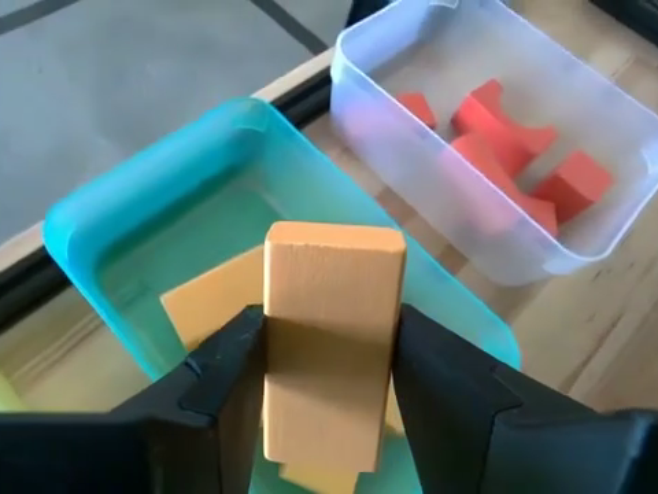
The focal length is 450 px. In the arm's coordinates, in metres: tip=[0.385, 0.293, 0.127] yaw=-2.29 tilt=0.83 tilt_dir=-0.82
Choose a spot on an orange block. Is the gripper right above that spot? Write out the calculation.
Orange block: at (331, 349)
Going straight down, the gripper lands at: (330, 328)
Gap right in the picture ≈ -0.002 m
Gap up in the picture ≈ -0.008 m
Picture right, in the arm's axes = (cos(yaw), sin(yaw)) = (cos(-2.29), sin(-2.29)) = (-0.659, -0.752)
Picture up, in the arm's axes = (-sin(yaw), cos(yaw)) = (0.752, -0.659)
Move = gap right × picture right + gap up × picture up = -0.002 × (-0.659, -0.752) + (-0.008) × (0.752, -0.659) = (-0.005, 0.007) m
New position = tip + move = (0.385, 0.293) + (-0.005, 0.007) = (0.380, 0.300) m
Distance to move = √((-0.005)² + 0.007²) = 0.009 m
Lined up (within 0.02 m)? 0.009 < 0.02, so yes
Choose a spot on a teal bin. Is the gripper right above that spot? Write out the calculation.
Teal bin: at (135, 225)
Going straight down, the gripper lands at: (330, 328)
Gap right in the picture ≈ -0.083 m
Gap up in the picture ≈ 0.089 m
Picture right, in the arm's axes = (cos(yaw), sin(yaw)) = (cos(-2.29), sin(-2.29)) = (-0.659, -0.752)
Picture up, in the arm's axes = (-sin(yaw), cos(yaw)) = (0.752, -0.659)
Move = gap right × picture right + gap up × picture up = -0.083 × (-0.659, -0.752) + 0.089 × (0.752, -0.659) = (0.122, 0.004) m
New position = tip + move = (0.385, 0.293) + (0.122, 0.004) = (0.507, 0.297) m
Distance to move = √(0.122² + 0.004²) = 0.122 m
Lined up (within 0.02 m)? 0.122 ≥ 0.02, so no
